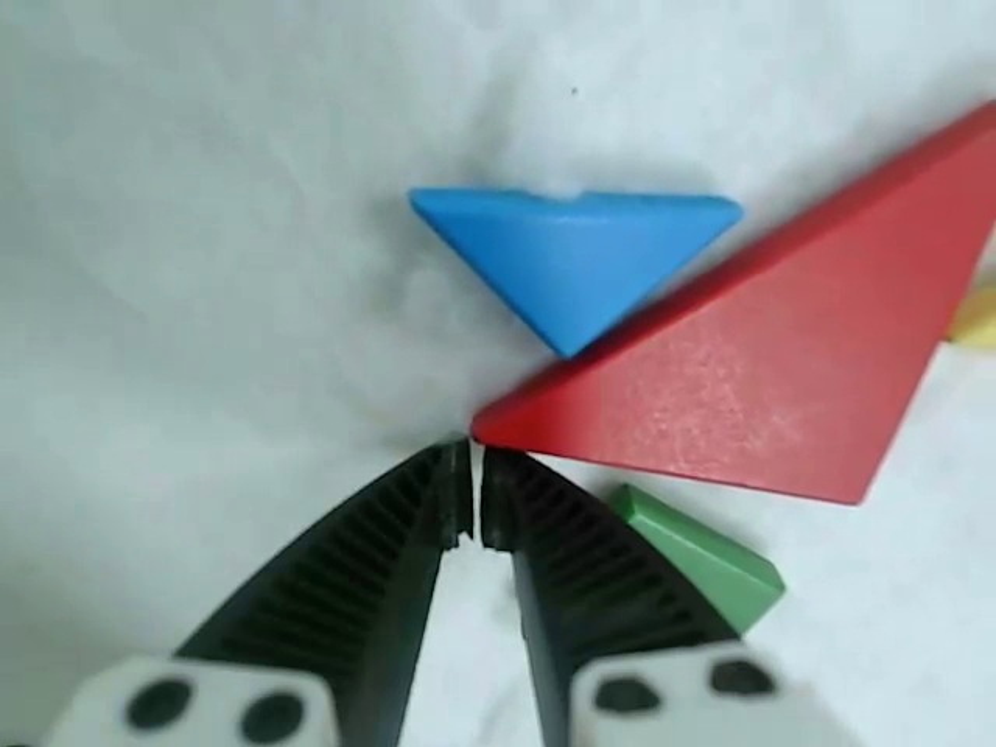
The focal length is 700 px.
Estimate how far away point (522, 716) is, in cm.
15.0
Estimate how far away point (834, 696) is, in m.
0.150
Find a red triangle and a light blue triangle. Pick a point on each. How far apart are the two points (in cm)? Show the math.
Red triangle: at (746, 383), depth ≈ 11.2 cm
Light blue triangle: at (576, 249), depth ≈ 10.2 cm
Gap in the image plane ≈ 3.4 cm
Depth gap = 11.2 − 10.2 = 1.0 cm
Straight-line distance = √(gap in the image plane² + depth gap²) = √(3.4² + 1.0²) = 3.5 cm
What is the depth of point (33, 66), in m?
0.099
